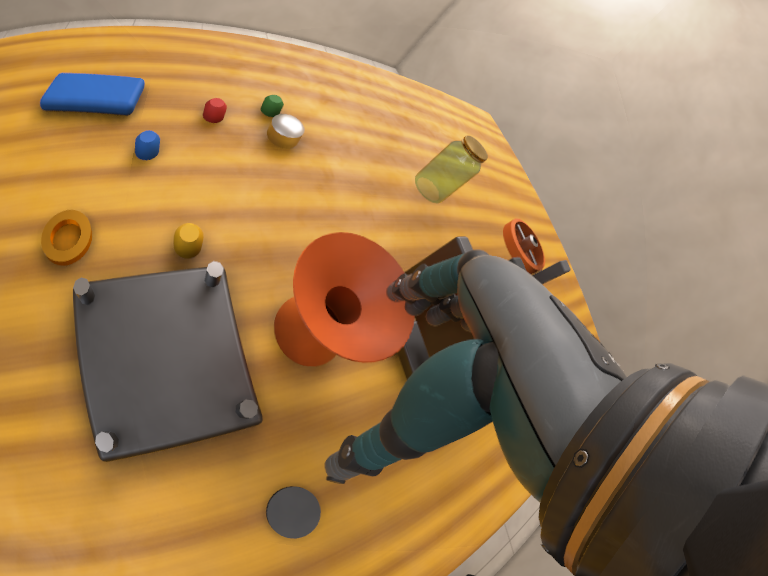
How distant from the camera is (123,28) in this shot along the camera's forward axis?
0.945 feet

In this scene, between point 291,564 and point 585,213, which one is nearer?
point 291,564

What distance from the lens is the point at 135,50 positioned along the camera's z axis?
0.293 meters

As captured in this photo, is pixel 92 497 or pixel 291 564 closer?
pixel 92 497

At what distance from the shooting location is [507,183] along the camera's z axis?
712 millimetres

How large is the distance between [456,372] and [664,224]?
5.728 ft

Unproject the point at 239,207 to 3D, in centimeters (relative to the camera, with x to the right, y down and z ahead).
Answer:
(-14.8, -8.3, 31.6)

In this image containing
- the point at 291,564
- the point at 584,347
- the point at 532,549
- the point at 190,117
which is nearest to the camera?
the point at 584,347

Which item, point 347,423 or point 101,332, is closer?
point 101,332

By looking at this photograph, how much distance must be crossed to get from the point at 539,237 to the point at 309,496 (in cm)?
68.4

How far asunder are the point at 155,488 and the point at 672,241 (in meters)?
1.872

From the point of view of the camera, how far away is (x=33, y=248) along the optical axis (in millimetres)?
176

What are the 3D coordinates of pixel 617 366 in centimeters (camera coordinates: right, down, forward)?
(6.9, 2.3, 8.0)

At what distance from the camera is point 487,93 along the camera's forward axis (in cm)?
183.5

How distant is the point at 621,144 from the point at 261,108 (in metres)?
1.705

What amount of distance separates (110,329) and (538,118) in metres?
2.058

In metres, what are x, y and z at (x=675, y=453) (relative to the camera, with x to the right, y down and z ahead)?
(0.050, 0.029, 0.037)

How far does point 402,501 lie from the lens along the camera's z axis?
291mm

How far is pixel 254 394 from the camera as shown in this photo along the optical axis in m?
0.244

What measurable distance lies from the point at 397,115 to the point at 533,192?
0.442 meters

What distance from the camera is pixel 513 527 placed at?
4.283 ft

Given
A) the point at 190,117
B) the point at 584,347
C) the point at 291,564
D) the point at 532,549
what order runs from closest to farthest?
the point at 584,347 < the point at 291,564 < the point at 190,117 < the point at 532,549

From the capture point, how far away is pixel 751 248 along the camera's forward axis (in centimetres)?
83.8
